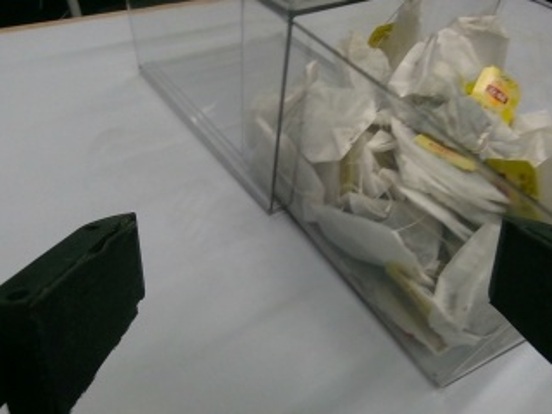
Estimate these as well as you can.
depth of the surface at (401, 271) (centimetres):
15
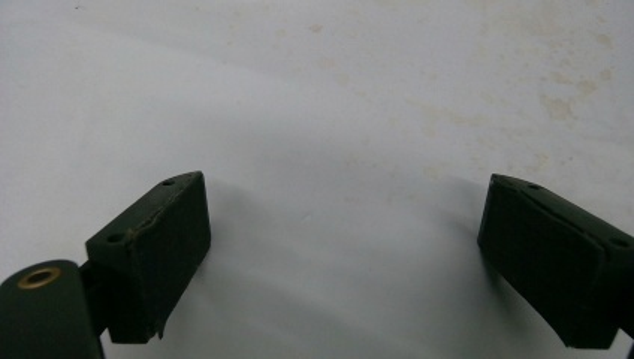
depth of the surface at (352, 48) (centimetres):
14
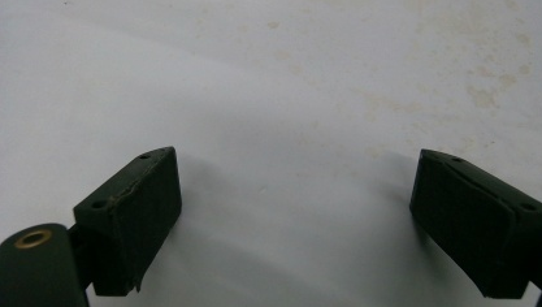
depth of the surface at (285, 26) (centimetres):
14
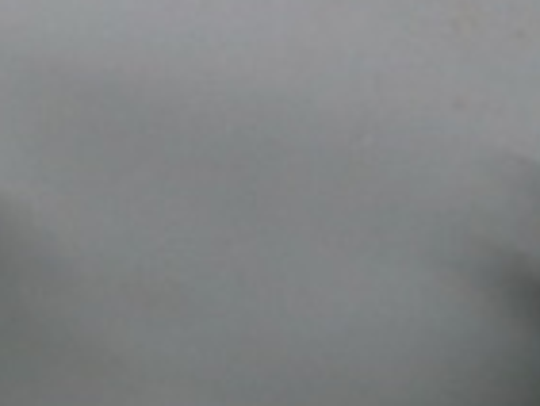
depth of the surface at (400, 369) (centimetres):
10
